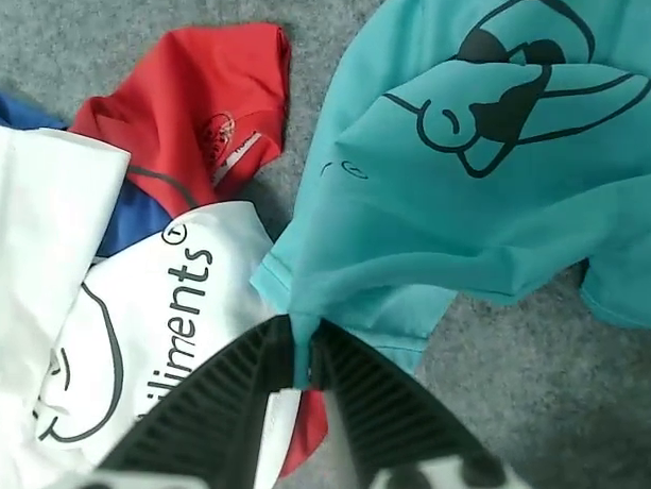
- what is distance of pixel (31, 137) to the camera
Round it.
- 20 centimetres or so.
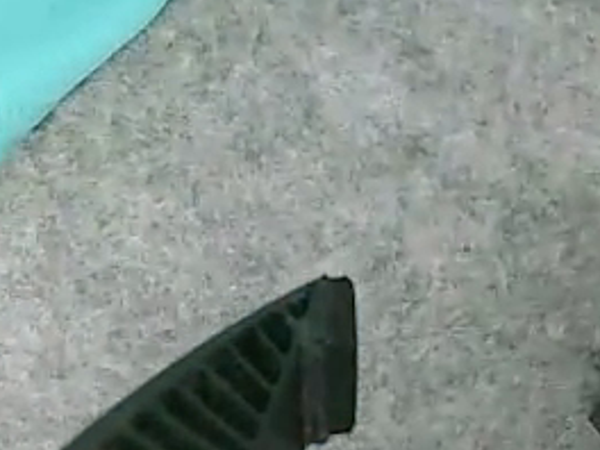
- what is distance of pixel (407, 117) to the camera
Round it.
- 24 centimetres or so.
